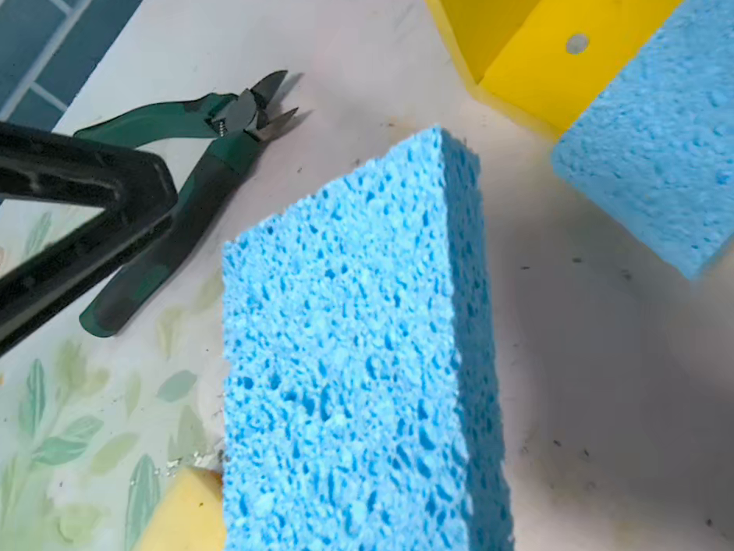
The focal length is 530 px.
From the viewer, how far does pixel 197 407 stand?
29.0 cm

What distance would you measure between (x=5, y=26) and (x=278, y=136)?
27.9 cm

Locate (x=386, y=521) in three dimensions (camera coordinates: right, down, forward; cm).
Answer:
(0.4, 4.4, 9.6)

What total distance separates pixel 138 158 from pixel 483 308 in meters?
0.104

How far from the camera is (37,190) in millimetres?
151

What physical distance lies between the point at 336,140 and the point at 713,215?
0.659 ft

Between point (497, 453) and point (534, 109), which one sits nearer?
point (497, 453)

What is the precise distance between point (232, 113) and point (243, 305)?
0.728ft

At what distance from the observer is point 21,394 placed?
1.212ft

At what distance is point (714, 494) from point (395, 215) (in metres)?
0.143

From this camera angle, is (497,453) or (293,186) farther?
(293,186)

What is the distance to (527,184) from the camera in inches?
9.49

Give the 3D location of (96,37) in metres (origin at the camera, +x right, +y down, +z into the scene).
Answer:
(-0.218, -0.178, 0.522)

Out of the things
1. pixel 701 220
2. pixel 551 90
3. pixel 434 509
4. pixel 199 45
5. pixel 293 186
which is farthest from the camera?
pixel 199 45

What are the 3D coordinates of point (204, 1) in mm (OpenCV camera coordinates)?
(-108, -176, 431)

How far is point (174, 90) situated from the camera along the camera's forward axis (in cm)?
40.9

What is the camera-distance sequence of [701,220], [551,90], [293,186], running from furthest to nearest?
[293,186] > [551,90] > [701,220]

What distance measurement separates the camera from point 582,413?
0.189 m

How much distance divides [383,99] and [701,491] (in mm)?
238

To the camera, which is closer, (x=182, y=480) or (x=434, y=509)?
(x=434, y=509)

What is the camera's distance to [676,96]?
0.193 m

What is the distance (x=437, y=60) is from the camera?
29.7 cm

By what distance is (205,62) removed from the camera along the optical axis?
404mm
